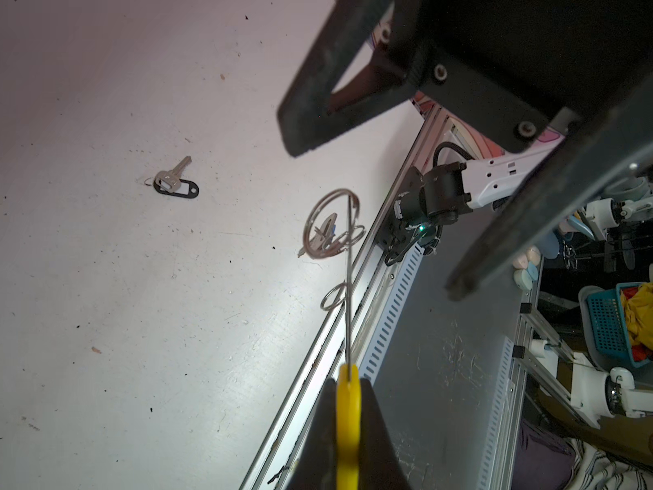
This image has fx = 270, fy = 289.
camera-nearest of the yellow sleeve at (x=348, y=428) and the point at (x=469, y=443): the yellow sleeve at (x=348, y=428)
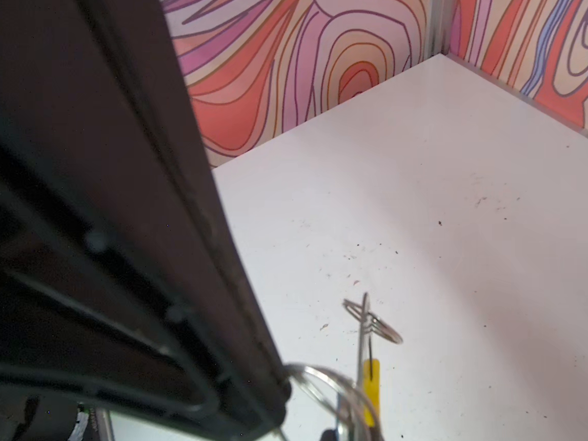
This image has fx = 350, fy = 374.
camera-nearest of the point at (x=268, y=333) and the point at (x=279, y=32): the point at (x=268, y=333)
